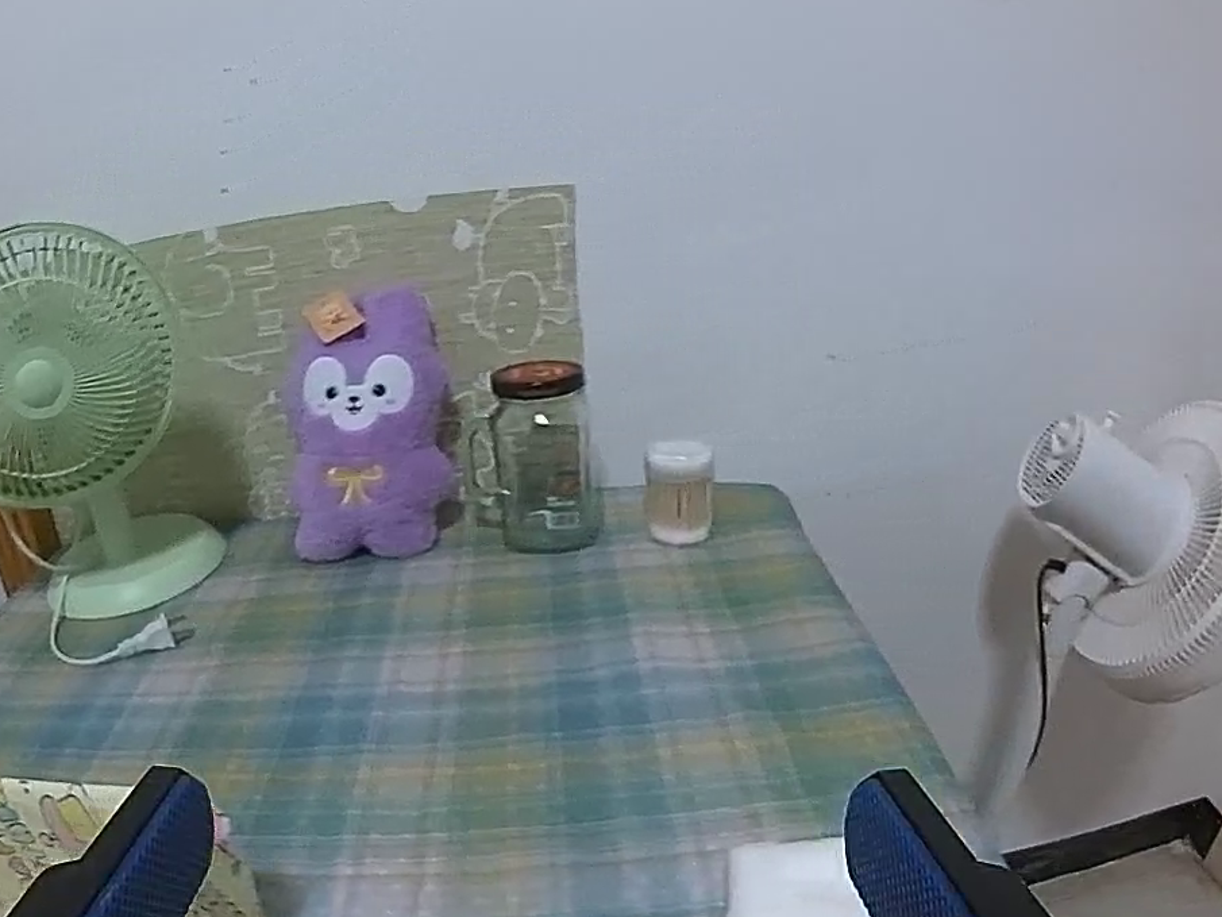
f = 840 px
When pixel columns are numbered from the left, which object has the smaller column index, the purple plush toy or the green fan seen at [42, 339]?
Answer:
the green fan
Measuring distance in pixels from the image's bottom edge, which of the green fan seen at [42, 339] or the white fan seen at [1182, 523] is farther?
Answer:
the green fan
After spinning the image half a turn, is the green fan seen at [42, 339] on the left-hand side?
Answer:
no
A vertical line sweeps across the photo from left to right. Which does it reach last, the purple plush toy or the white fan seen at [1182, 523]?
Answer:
the white fan
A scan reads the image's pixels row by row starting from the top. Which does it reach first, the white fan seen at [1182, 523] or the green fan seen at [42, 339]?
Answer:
the green fan
